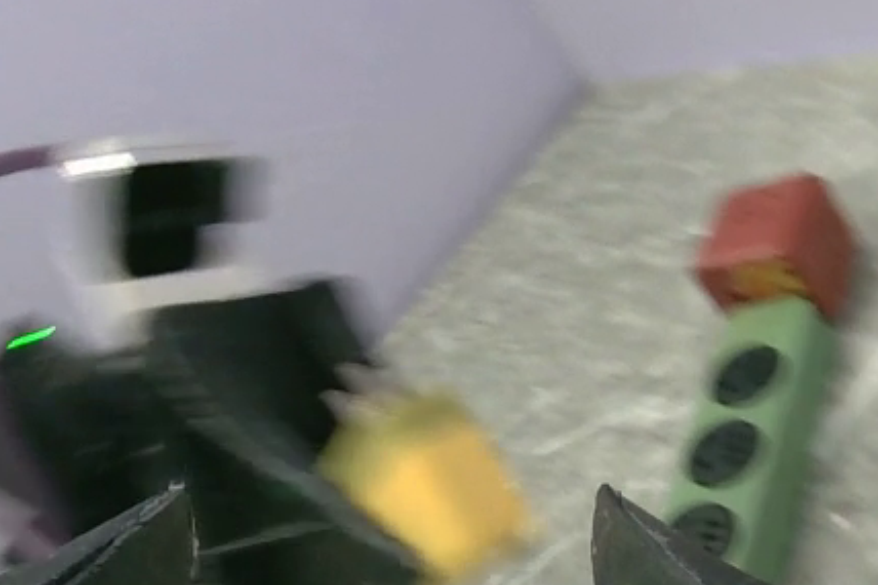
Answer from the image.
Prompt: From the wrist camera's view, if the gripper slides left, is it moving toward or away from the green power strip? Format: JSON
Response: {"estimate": "away from"}

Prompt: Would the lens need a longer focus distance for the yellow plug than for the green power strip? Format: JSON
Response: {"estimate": "no"}

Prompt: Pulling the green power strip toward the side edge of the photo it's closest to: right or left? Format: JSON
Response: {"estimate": "right"}

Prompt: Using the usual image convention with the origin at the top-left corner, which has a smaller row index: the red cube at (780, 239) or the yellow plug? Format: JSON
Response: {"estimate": "the red cube"}

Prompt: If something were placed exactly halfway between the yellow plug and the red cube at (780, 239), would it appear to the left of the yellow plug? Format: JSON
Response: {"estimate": "no"}

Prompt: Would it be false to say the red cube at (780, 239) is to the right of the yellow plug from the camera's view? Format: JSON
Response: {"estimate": "no"}

